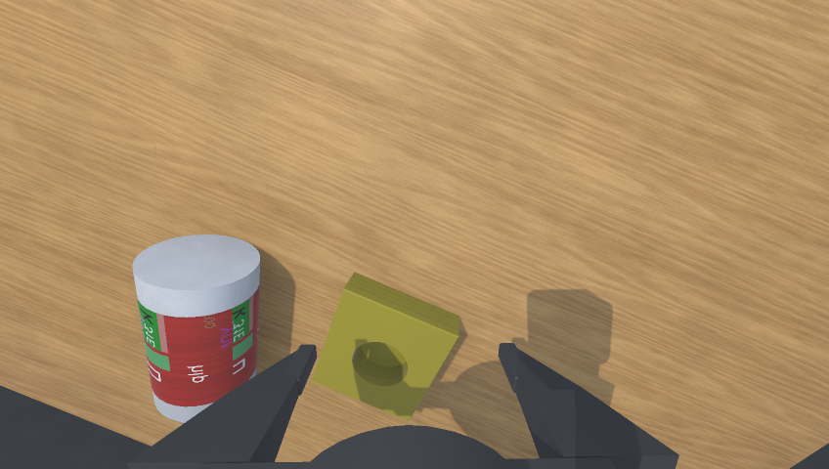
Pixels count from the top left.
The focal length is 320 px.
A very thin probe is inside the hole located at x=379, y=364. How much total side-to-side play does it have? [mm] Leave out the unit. 33
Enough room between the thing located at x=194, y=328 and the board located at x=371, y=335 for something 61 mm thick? No.
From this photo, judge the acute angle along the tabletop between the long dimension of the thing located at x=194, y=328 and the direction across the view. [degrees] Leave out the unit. 77
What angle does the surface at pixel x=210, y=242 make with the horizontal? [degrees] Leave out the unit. 90
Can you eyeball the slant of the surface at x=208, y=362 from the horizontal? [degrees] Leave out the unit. 41
